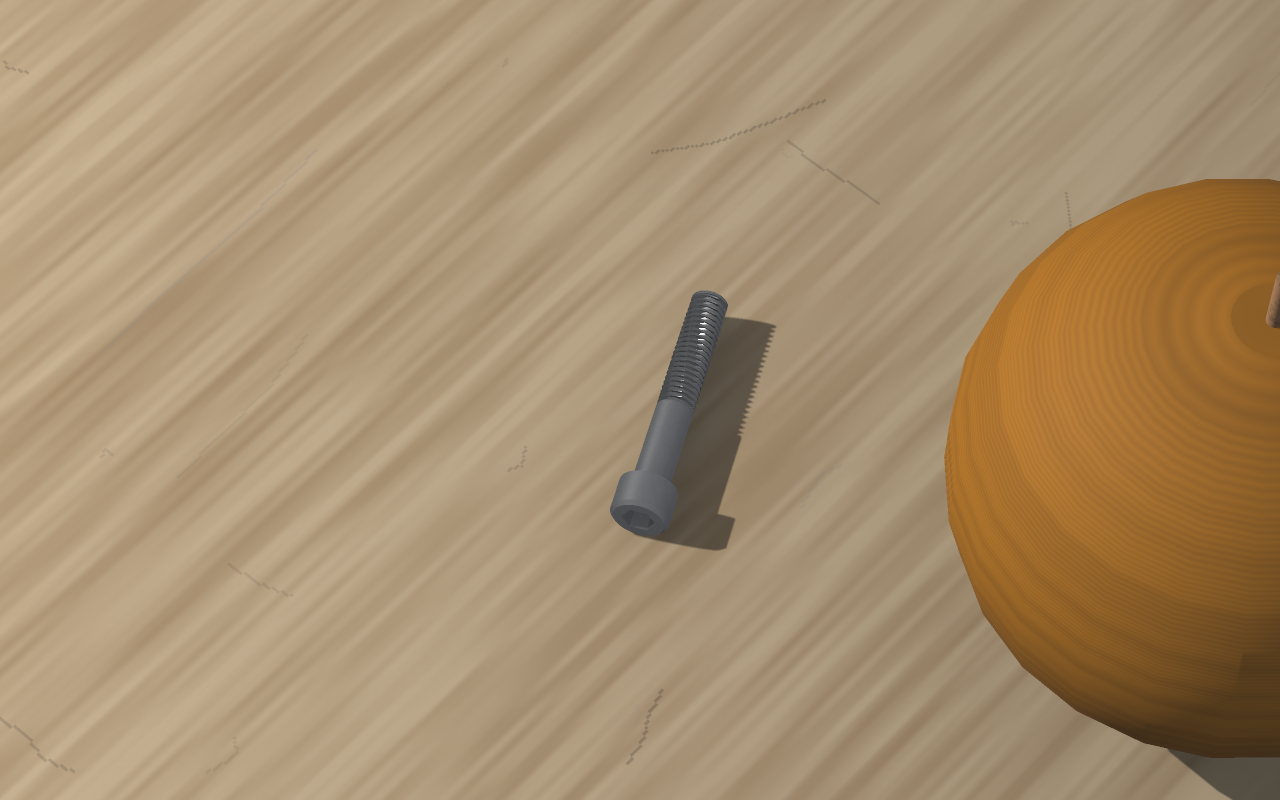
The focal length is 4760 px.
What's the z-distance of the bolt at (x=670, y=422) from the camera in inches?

28.4in

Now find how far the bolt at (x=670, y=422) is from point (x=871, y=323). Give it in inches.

1.6in

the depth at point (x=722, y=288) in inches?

29.3in

